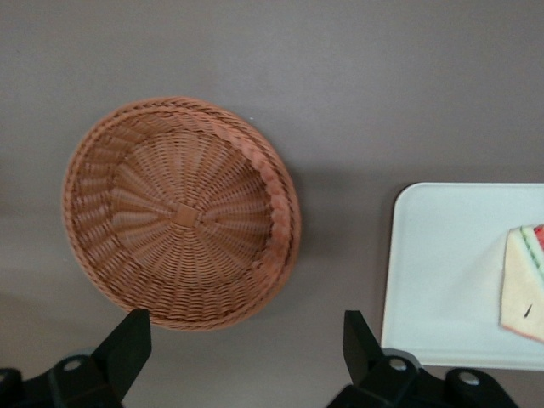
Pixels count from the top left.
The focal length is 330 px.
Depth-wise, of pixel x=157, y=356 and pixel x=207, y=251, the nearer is pixel x=207, y=251.
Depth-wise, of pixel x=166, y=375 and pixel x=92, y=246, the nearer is pixel x=92, y=246.
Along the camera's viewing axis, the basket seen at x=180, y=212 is 435 millimetres out.
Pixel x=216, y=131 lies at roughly 389 millimetres from the camera.
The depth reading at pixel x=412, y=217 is 424 millimetres.
